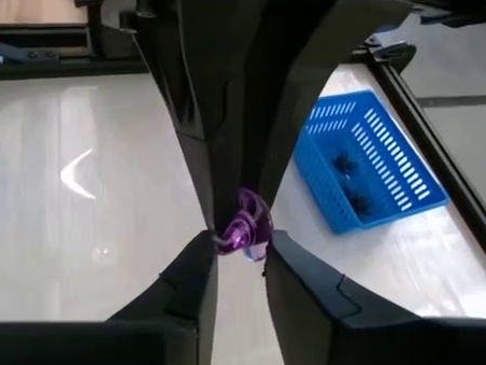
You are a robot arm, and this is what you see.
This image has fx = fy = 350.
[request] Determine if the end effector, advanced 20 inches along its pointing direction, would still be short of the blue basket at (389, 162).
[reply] no
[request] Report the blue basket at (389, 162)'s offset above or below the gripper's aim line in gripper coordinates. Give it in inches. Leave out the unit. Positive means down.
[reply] 1.9
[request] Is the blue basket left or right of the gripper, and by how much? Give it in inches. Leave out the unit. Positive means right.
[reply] 7.3
